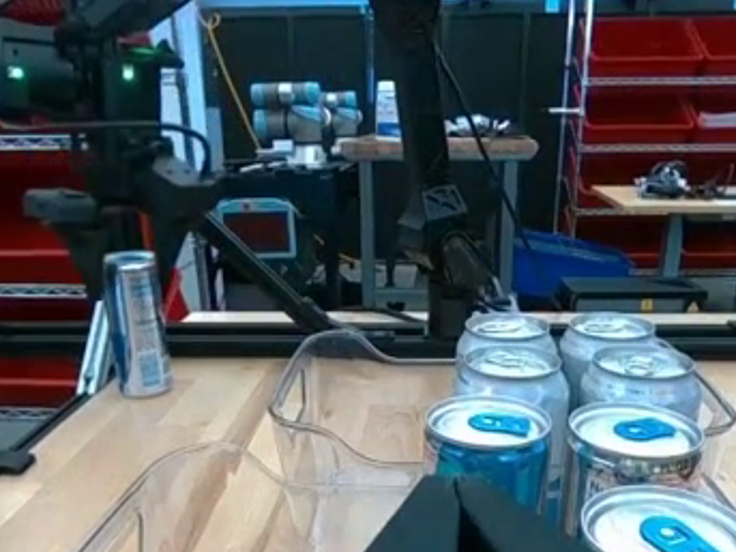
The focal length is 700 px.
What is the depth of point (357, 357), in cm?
78.4
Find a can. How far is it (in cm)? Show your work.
Position in the image: (138, 325)
Endpoints: (125, 252), (145, 395)
Span in pixels = √((145 − 125)² + (395 − 252)²) = 144 px
Actual span ≈ 13.9 cm
Distance = focal length × actual span / span in pixels = 700 × 13.9 / 144 = 67.6 cm
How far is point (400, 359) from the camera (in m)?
0.771
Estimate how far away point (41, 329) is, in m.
0.846
